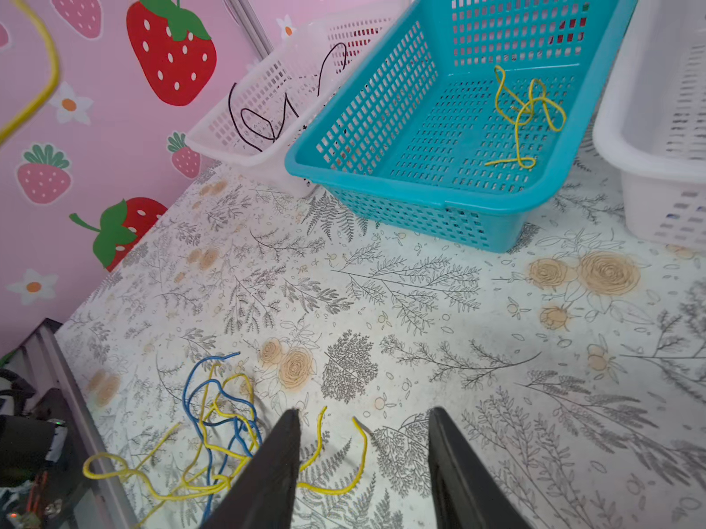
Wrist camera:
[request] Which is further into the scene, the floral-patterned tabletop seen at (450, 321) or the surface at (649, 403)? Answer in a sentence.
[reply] Between the surface at (649, 403) and the floral-patterned tabletop seen at (450, 321), the one that lies farther from the camera is the floral-patterned tabletop seen at (450, 321).
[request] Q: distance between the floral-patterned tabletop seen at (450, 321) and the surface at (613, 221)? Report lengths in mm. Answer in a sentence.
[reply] The Euclidean distance from the floral-patterned tabletop seen at (450, 321) to the surface at (613, 221) measures 161 mm.
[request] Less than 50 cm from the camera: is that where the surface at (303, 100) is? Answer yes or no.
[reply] No
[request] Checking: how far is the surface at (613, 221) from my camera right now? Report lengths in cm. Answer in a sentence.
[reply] The surface at (613, 221) appears at a camera distance of 24.6 cm.
